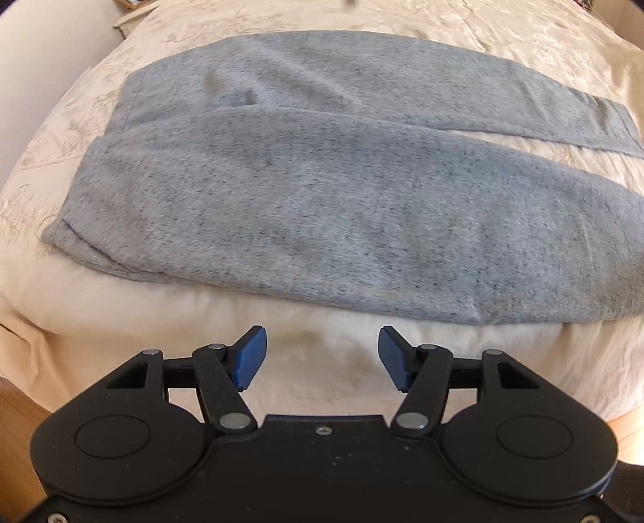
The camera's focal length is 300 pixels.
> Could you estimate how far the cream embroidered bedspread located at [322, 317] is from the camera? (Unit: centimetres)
Depth: 20.8 cm.
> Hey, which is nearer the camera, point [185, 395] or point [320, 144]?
Point [185, 395] sits closer.
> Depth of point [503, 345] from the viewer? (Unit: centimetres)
That's 19.6 cm.
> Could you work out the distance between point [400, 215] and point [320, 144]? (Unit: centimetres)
That's roughly 9.8 cm.
